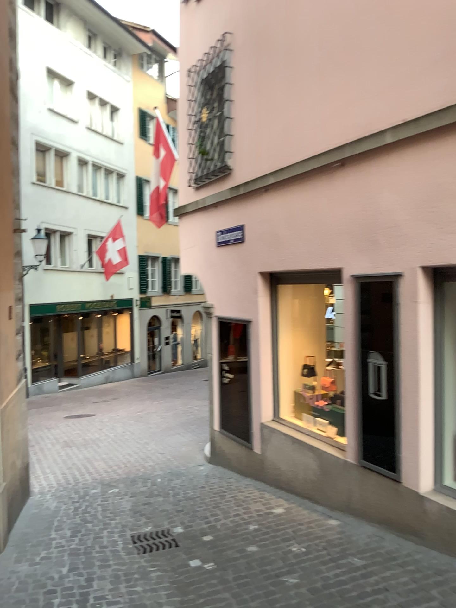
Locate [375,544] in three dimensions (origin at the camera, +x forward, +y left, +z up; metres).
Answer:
(3.92, -1.13, -1.87)

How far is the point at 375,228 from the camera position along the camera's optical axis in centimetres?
418

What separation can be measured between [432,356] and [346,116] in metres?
2.17

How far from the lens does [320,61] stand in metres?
4.73

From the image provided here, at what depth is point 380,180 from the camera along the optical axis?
13.5ft

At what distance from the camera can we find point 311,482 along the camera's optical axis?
4996 millimetres

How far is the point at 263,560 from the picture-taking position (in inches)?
151

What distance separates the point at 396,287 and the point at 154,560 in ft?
9.42

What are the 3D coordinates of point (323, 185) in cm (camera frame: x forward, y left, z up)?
(475, -88, 110)

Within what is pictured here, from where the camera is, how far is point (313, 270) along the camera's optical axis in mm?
4930

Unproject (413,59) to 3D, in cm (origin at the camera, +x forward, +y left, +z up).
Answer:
(379, -138, 182)

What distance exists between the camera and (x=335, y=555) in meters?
3.79

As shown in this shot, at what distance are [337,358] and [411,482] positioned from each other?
1.23 metres

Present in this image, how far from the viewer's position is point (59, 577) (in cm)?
372

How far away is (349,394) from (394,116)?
7.71 ft

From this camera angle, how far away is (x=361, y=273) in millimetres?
4355
